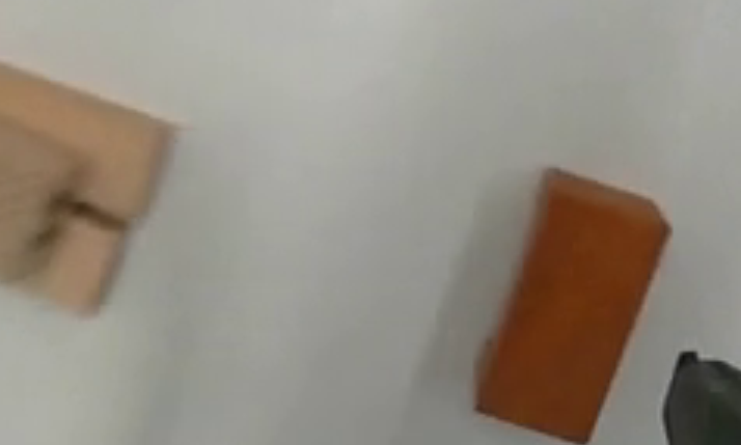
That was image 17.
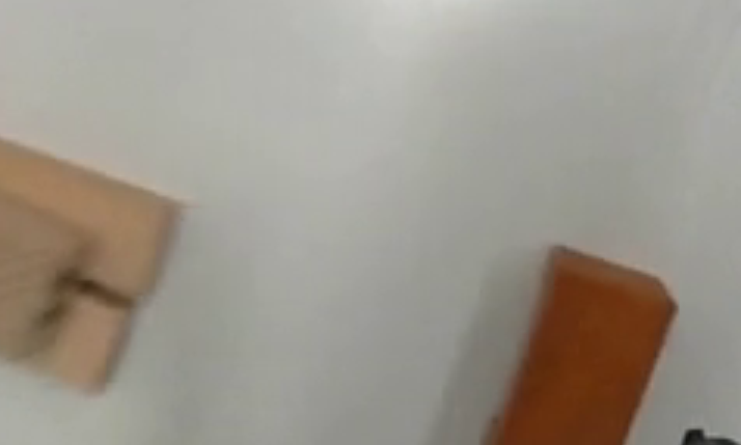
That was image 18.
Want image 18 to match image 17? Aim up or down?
down
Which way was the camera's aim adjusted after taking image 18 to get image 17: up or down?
down
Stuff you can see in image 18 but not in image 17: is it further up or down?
up
